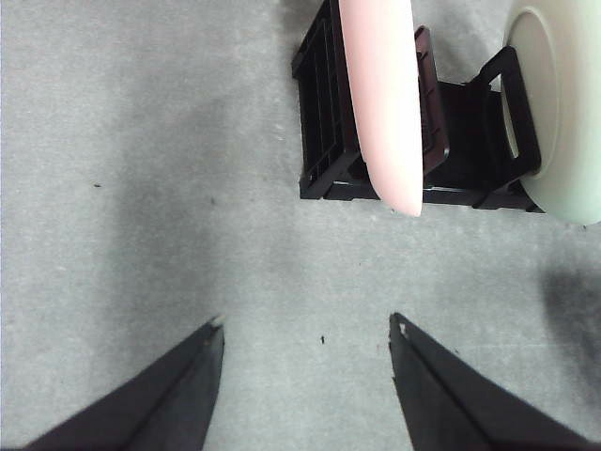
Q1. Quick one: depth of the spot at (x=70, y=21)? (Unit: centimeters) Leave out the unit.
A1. 30.7

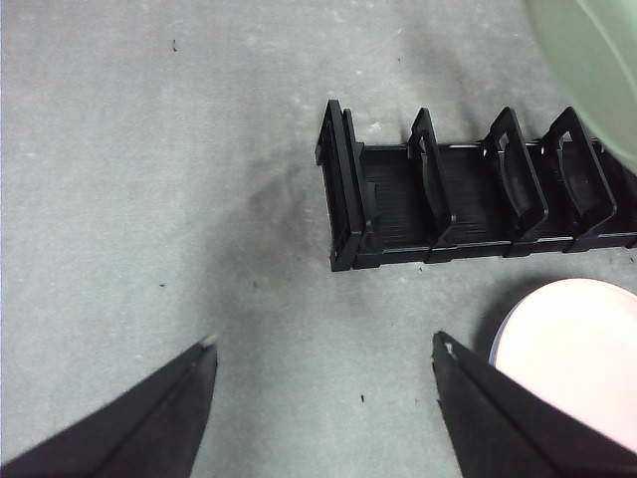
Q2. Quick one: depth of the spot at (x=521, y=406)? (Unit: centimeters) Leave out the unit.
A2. 8.3

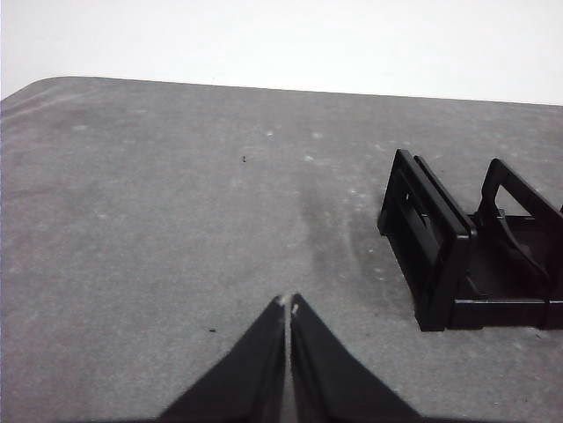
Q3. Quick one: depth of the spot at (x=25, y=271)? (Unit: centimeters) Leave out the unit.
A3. 29.2

